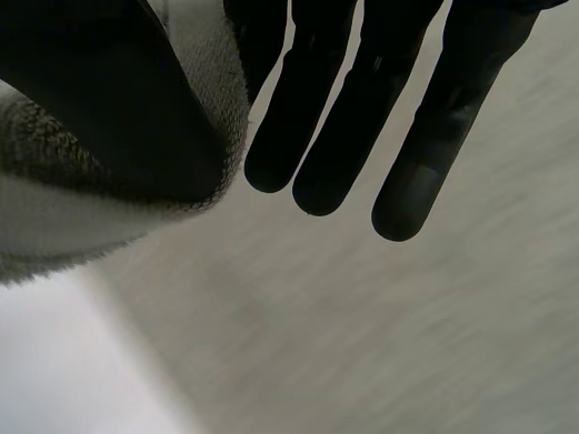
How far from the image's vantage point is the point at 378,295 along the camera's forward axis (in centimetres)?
55.1

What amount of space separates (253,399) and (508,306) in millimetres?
337

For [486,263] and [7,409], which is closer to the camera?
[7,409]

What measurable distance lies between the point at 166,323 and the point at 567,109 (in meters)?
0.561

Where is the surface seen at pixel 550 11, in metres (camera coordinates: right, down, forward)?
(0.308, -0.243, 0.536)

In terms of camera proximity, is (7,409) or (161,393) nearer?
(7,409)

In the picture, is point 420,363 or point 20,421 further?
point 420,363

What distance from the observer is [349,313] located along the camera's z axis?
0.553 meters

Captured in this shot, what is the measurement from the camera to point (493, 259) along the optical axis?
1.782 feet

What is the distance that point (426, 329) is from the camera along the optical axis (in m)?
0.548

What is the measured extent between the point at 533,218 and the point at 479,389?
21.9cm

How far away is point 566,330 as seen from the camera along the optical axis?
1.767ft

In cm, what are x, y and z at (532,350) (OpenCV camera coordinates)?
(29.4, 16.2, 54.1)

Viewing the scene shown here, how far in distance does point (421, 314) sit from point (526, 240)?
0.502 feet

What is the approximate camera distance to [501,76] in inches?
21.28

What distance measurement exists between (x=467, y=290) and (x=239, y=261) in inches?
11.16

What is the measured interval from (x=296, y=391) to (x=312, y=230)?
0.208m

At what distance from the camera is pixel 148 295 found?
568 millimetres

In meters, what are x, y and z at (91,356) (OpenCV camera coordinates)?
(-0.242, 0.172, 0.518)

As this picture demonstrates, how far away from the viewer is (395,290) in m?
0.550

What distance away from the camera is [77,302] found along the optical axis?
56.3 centimetres
